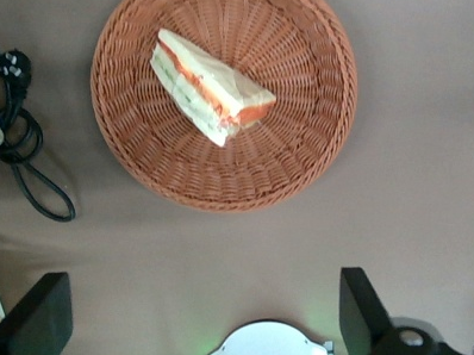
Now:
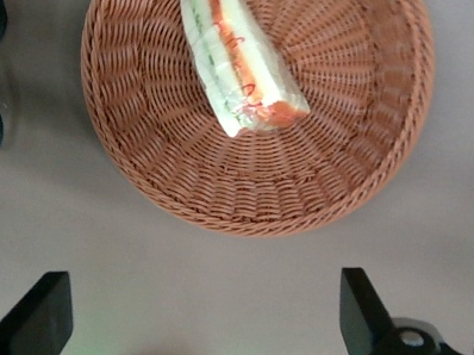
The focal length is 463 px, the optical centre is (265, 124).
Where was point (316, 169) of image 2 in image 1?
[301, 135]
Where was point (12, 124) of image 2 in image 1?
[76, 197]
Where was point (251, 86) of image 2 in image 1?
[219, 107]
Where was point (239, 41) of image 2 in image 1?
[200, 78]
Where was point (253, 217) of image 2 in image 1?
[270, 189]
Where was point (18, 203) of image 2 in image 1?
[106, 250]
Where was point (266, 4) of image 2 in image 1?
[210, 38]
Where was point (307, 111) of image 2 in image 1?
[273, 99]
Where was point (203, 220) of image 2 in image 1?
[236, 207]
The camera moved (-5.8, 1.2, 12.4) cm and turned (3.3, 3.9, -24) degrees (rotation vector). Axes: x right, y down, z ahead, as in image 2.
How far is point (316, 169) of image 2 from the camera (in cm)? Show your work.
Match in image 1: (301, 135)
Lens distortion: small
Corrected for the turn = (301, 135) rotated by (-3.3, -3.9, 24) degrees = (257, 168)
Parallax in x = 257 - 316 = -59 px
Pixels from centre = 257 - 265 = -8 px
Depth = (focal length * move right - pixels from centre * move ahead) / parallax = (463 * (-5.8) - (-8) * 12.4) / (-59) = (-2685.4 - (-99.2)) / (-59) = -2586.2 / (-59) = 43.8 cm
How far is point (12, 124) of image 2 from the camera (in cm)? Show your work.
Match in image 1: (76, 197)
Lens distortion: small
Corrected for the turn = (76, 197) rotated by (-3.3, -3.9, 24) degrees = (18, 133)
Parallax in y = 133 - 124 = 9 px, too small to triangulate
Depth ~ 46.3 cm
